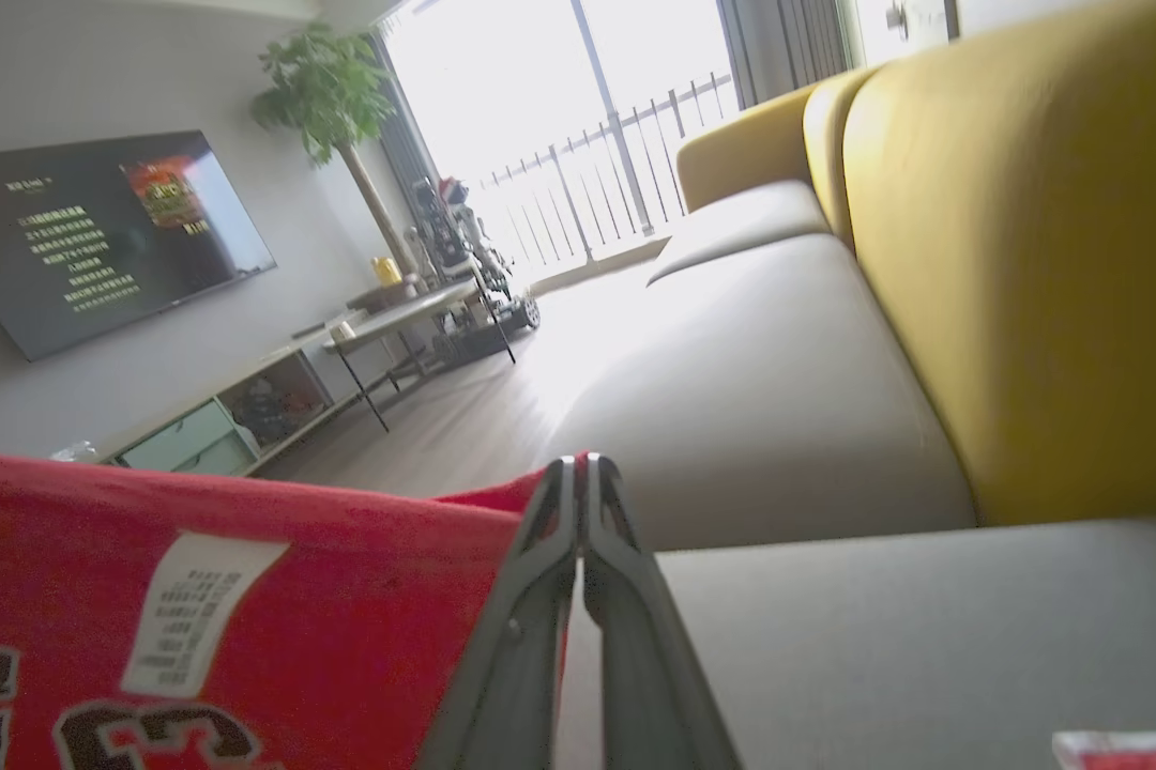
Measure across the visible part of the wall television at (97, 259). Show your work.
Physical size ≈ 77.3 cm
Endpoints: (53, 146), (123, 325)
Apparent size = √((123 − 53)² + (325 − 146)²) = 192 px
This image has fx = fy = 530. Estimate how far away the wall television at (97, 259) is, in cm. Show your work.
Depth = focal length × physical size / apparent size = 530 × 77.3 / 192 = 213.4 cm
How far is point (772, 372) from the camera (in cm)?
76.2
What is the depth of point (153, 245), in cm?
237.6
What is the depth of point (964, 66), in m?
0.546
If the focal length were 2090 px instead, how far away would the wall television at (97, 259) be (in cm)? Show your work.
Depth = focal length × physical size / apparent size = 2090 × 77.3 / 192 = 841.4 cm
